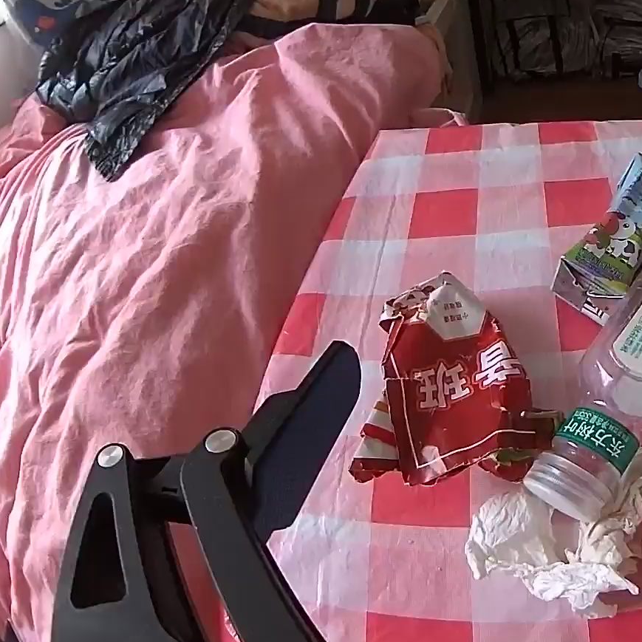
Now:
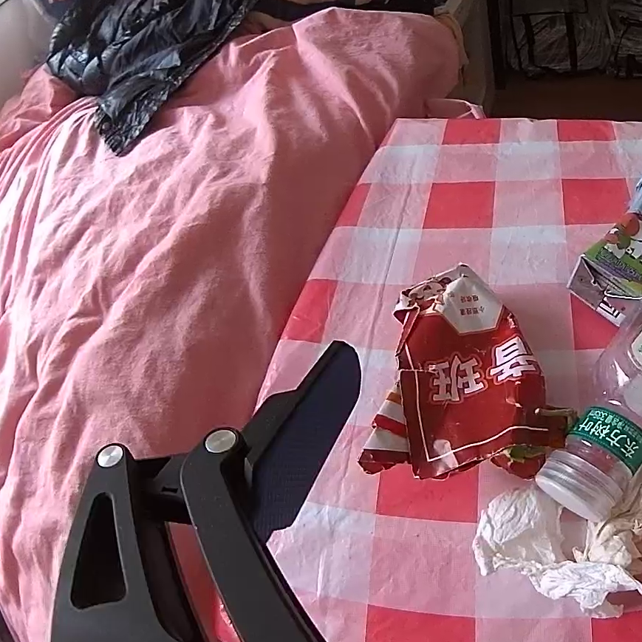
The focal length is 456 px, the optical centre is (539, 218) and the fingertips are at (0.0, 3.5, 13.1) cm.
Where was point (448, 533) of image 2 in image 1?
[442, 538]
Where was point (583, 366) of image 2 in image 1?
[568, 367]
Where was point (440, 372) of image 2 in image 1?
[426, 379]
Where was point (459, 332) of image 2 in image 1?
[443, 339]
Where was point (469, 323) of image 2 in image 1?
[453, 329]
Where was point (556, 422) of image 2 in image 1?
[543, 425]
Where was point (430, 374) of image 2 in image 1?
[416, 381]
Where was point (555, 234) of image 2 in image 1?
[539, 238]
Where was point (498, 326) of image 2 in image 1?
[482, 332]
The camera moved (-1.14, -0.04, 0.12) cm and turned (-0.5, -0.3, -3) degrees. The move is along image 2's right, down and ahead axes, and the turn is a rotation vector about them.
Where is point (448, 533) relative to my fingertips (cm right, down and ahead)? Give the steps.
Same point in image 1: (442, 538)
Lens distortion: too large to triangulate
Estimated depth ~ 19.5 cm
Right of the camera ~ -4.8 cm
Down from the camera ~ 16.6 cm
From the fingertips = (right, down, depth) - fingertips = (-4.8, 16.6, 19.5) - (0.0, 3.5, 13.1) = (-4.8, 13.1, 6.4) cm
Is that point where the fingertips would close? no
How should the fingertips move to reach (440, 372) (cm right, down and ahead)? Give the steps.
Same point in image 1: (426, 379)
Lens distortion: too large to triangulate
Estimated depth ~ 23.2 cm
Right of the camera ~ -5.4 cm
Down from the camera ~ 8.3 cm
From the fingertips = (right, down, depth) - fingertips = (-5.4, 8.3, 23.2) - (0.0, 3.5, 13.1) = (-5.4, 4.8, 10.1) cm
Is that point where the fingertips would close? no
